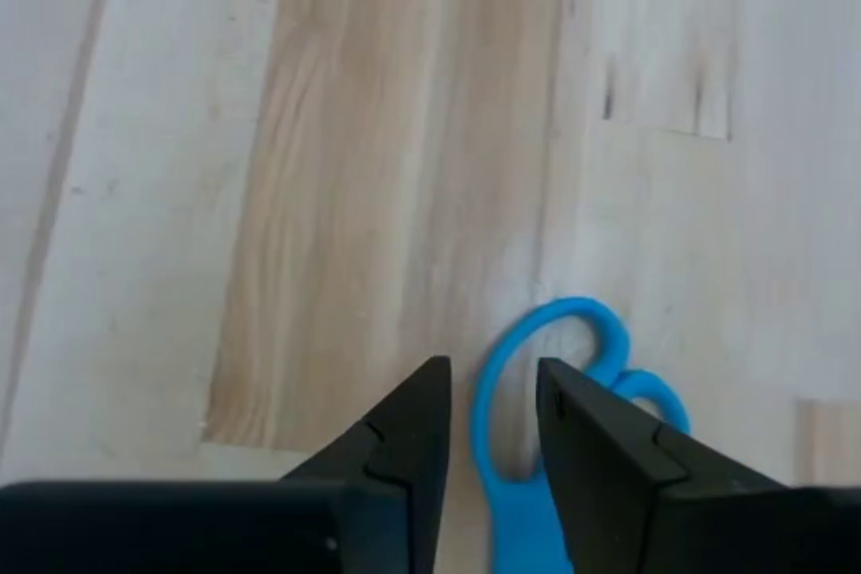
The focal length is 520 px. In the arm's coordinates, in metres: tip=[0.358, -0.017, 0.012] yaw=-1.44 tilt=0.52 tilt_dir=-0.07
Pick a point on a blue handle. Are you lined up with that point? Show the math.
Blue handle: pixel (530, 550)
Spot straight below the gripper: (480, 375)
Error right in the picture: about 0.012 m
Error up in the picture: about -0.042 m
Picture right, in the arm's axes = (cos(yaw), sin(yaw)) = (cos(-1.44), sin(-1.44)) = (0.130, -0.991)
Picture up, in the arm's axes = (-sin(yaw), cos(yaw)) = (0.991, 0.130)
Move = error right * picture right + error up * picture up = 0.012 * (0.130, -0.991) + (-0.042) * (0.991, 0.130) = (-0.040, -0.017) m
Target = tip + move = (0.358, -0.017) + (-0.040, -0.017) = (0.318, -0.034) m
Length of the move = sqrt((-0.040)^2 + (-0.017)^2) = 0.043 m
Lined up (within 0.02 m)? 0.043 >= 0.02, so no
